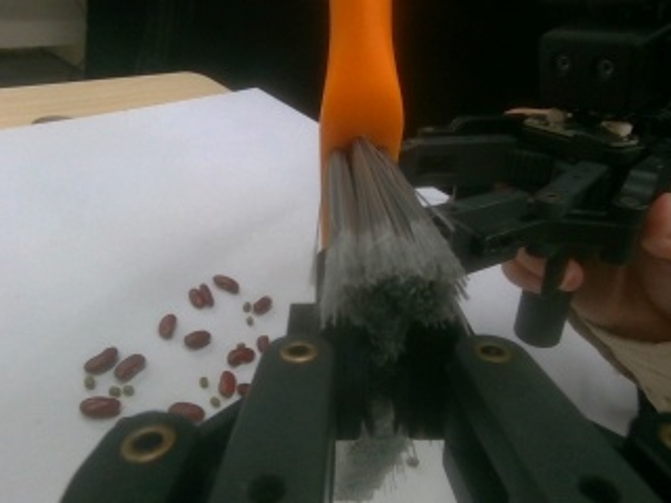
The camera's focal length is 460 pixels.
Along the camera's viewing axis, pixel (374, 179) is 9.4 cm out.
In camera coordinates, the bristles @ (384, 229) has a depth of 8.1 cm.
The z-distance from the camera to pixel (586, 133) is 18.2 cm.
Of pixel (103, 164) and pixel (13, 229), the one farther from the camera is pixel (103, 164).
The estimated depth of pixel (24, 382) from the camera is 20.0 cm.
Of pixel (527, 124) and pixel (372, 168), the more remote from the camera is pixel (527, 124).
